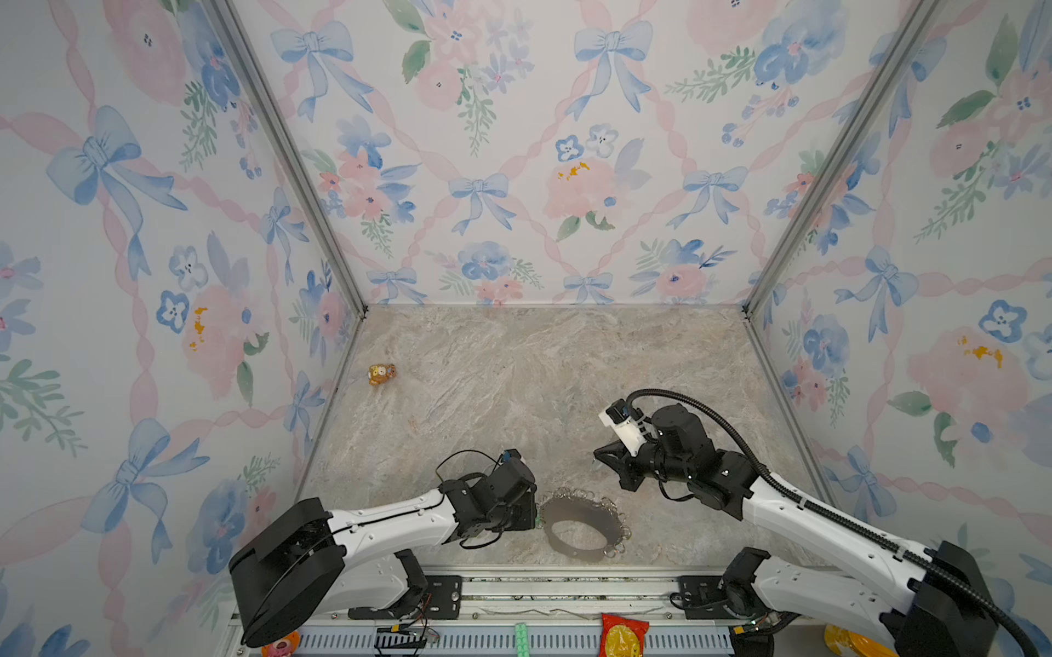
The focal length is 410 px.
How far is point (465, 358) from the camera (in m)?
1.112
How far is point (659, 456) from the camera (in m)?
0.667
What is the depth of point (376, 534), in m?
0.488
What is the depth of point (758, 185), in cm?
97.4
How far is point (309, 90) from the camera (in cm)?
81.1
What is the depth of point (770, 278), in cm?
115.5
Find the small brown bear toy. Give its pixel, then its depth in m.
(377, 374), 1.040 m
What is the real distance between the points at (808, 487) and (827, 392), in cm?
22.7
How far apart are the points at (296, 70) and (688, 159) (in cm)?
82.7
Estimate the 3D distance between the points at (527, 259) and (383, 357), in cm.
47.9
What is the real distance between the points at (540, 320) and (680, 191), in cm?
49.6
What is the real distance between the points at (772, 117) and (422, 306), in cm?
99.3
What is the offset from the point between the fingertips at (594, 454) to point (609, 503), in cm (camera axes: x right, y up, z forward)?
4.2, -12.6, 8.0
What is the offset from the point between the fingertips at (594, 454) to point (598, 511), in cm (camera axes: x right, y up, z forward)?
1.9, -14.0, 7.7
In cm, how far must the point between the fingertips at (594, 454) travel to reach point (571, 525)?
17.7
